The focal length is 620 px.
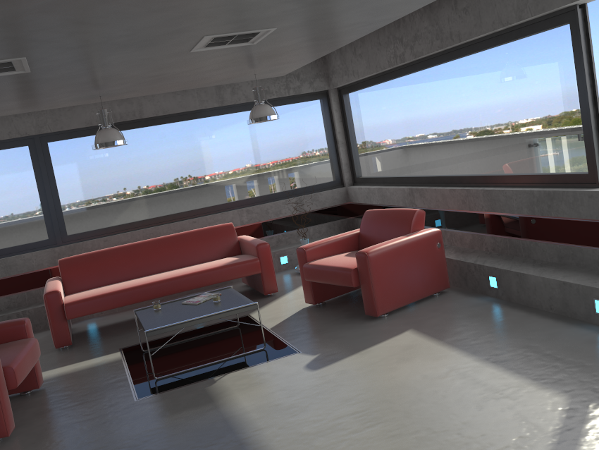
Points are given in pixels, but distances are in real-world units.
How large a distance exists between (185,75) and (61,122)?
2.64 meters

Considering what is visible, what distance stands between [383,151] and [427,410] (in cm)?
521

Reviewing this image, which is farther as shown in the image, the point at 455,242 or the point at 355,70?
the point at 355,70

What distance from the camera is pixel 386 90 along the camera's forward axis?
821 centimetres

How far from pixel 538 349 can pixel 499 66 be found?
2.88 meters

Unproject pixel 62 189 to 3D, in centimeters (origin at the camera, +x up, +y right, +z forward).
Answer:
(48, -318, 827)

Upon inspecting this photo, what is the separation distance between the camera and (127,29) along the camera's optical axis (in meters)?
3.83

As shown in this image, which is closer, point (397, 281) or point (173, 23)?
point (173, 23)

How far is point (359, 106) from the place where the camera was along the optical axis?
9.03 m

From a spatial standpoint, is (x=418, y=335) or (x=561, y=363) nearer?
(x=561, y=363)

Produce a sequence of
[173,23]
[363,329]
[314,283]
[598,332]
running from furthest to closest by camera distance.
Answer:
[314,283] → [363,329] → [598,332] → [173,23]

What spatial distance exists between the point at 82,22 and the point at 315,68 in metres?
6.12

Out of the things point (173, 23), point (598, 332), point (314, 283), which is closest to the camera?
point (173, 23)

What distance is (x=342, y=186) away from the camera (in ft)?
31.6

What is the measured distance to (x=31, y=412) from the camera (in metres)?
5.04

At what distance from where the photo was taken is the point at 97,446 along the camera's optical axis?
420 cm

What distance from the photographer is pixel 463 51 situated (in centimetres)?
649

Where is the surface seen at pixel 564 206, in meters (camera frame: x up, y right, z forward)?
(0.16, 2.29, 5.46)

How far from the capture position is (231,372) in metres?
5.18

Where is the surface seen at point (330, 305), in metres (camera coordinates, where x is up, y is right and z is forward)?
(-0.86, 0.33, 6.73)

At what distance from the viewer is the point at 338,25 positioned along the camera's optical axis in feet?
16.6

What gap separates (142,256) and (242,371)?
3.06 m

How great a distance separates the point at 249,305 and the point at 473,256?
2.46 metres
